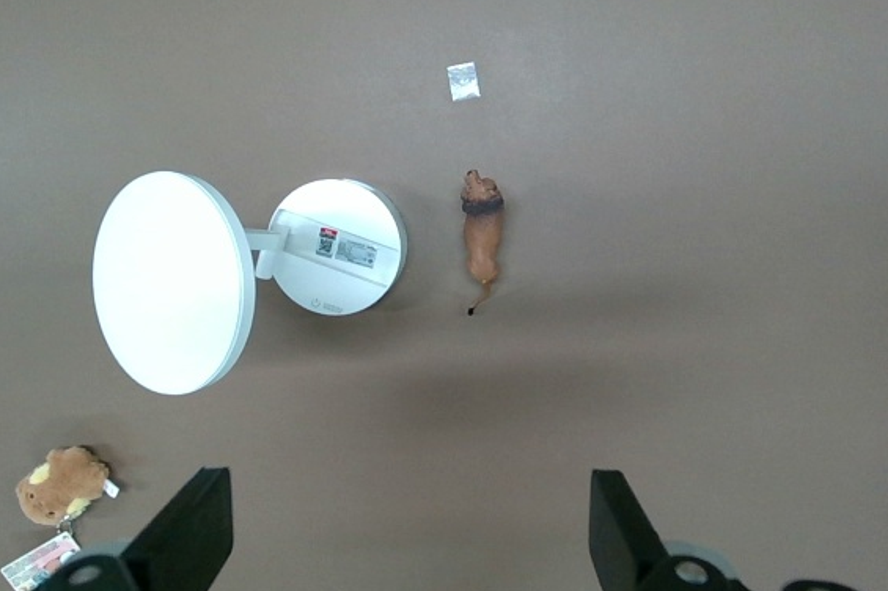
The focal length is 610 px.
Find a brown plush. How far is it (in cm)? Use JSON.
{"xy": [60, 489], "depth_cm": 56.9}
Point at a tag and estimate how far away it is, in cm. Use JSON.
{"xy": [25, 572], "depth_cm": 61.9}
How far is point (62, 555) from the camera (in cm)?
61.4
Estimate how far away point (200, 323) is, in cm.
31.1
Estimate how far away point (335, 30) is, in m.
0.527
